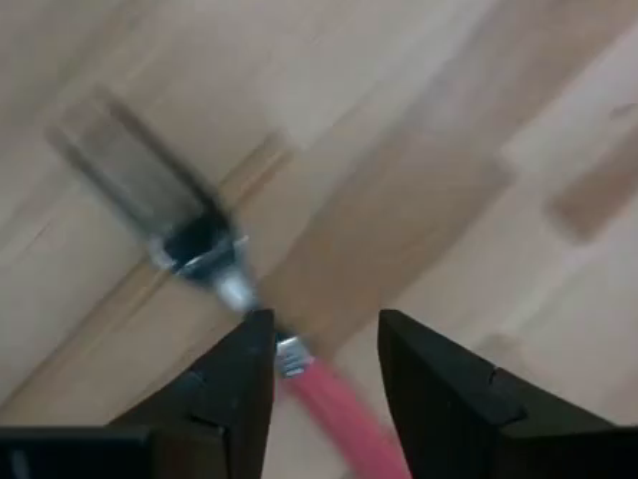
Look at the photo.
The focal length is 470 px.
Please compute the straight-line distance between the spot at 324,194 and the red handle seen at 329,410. ~74 mm
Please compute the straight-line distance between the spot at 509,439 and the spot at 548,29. ~152 mm
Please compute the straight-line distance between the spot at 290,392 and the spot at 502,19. ~145 mm
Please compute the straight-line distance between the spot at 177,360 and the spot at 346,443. ~65 mm
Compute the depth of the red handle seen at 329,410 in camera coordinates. ~158 mm
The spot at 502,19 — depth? ~160 mm
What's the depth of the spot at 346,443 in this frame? ~160 mm
